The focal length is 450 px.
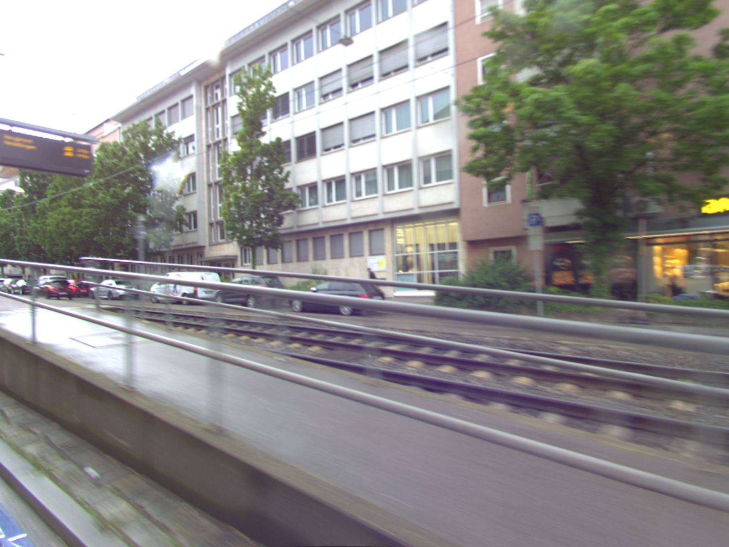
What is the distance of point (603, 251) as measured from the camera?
15.0 metres

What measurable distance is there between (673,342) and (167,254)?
37.3 meters

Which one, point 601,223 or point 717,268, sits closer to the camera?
point 601,223

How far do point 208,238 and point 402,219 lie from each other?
60.8 ft

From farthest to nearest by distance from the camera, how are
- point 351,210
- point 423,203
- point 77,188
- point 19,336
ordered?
point 77,188
point 351,210
point 423,203
point 19,336

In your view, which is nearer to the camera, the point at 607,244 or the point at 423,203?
the point at 607,244

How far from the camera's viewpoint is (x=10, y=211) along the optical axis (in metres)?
56.8

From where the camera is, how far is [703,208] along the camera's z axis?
14018mm

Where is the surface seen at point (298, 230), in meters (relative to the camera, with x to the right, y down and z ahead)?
(-4.18, -2.66, 28.53)

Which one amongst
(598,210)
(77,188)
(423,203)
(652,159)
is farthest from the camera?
(77,188)

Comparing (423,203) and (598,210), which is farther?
(423,203)

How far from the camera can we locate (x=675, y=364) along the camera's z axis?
8.10 meters

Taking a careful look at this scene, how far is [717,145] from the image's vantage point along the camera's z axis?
38.8ft

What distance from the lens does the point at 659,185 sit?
12.5 meters

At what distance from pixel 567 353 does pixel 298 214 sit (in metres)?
21.8

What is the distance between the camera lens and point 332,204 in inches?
1068

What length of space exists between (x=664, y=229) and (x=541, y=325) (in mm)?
5550

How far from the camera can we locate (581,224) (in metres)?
17.3

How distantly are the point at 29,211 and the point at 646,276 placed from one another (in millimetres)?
54748

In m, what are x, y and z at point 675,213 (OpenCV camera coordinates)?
(11.08, -2.09, 16.91)

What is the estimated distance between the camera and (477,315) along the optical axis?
17187mm

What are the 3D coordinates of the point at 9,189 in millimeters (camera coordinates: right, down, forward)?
(-53188, -12225, 65305)

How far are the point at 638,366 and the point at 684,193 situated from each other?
29.9 ft
